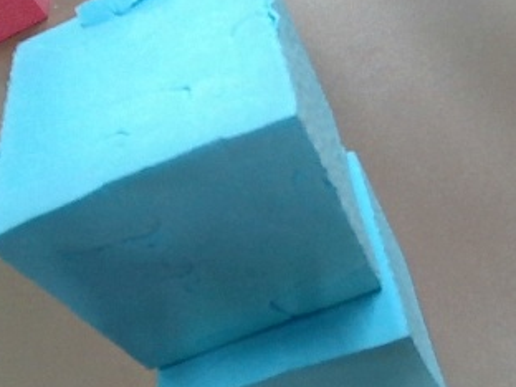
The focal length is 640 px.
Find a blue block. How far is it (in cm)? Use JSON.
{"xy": [172, 191], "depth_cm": 11.2}
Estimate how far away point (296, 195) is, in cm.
11.9
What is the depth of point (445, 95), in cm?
26.4
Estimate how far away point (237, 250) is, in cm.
12.7
